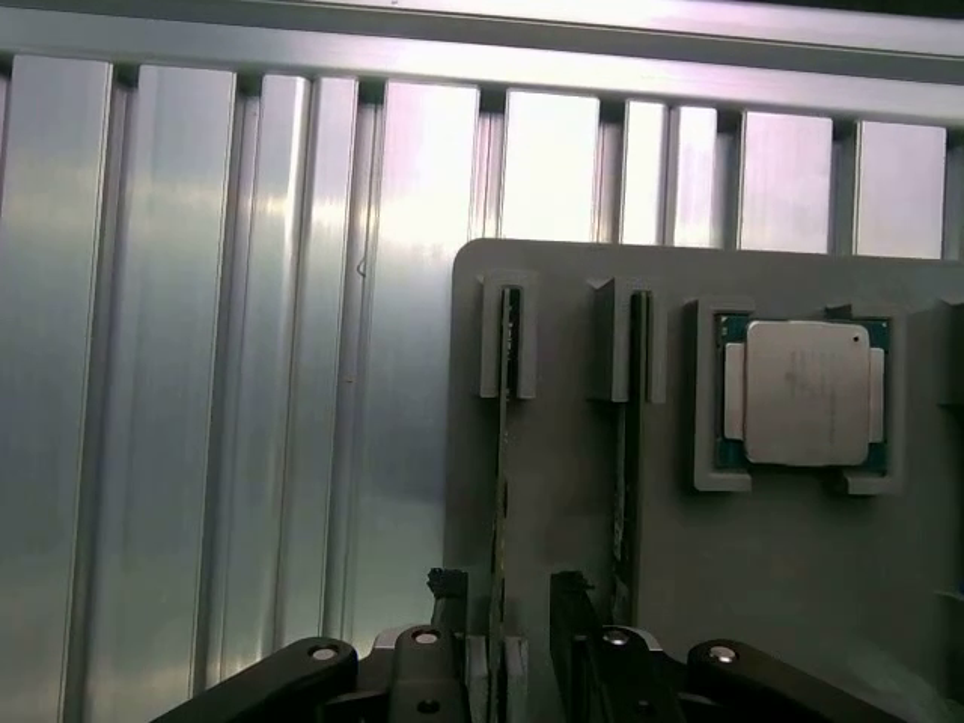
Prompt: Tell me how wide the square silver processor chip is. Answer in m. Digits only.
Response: 0.038

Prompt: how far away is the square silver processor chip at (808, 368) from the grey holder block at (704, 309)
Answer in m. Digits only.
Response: 0.035

